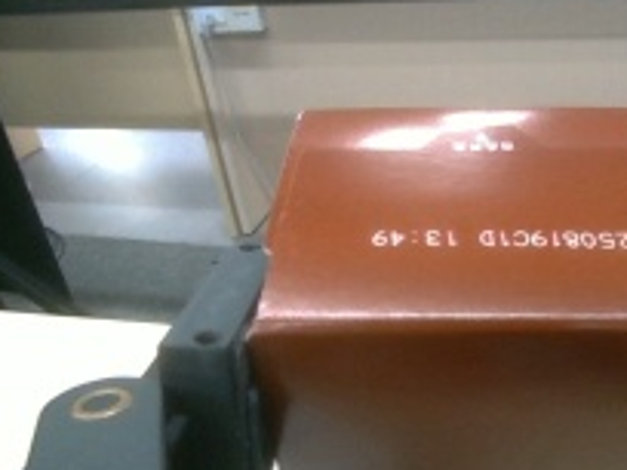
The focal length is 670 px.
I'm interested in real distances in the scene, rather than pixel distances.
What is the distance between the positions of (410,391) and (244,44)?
1.647 metres

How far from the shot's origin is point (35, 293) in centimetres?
155.8

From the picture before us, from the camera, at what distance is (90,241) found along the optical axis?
2.048 metres

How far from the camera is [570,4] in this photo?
132.8 cm

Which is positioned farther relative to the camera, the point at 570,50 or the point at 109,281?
the point at 109,281

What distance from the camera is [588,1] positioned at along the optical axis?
1312 millimetres

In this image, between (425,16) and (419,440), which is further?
(425,16)

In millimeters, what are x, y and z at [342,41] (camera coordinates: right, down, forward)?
(71, -448, 1551)

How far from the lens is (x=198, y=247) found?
6.337 ft

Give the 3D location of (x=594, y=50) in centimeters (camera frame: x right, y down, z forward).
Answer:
(60.2, -39.7, 136.0)

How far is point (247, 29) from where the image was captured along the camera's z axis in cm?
160.3

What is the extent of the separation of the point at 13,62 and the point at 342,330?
6.747ft

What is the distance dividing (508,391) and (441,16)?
1.487 m

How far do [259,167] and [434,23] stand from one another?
0.678 meters

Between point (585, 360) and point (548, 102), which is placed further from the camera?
point (548, 102)

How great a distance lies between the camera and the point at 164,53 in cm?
171.4

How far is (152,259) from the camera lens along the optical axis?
1.913 meters
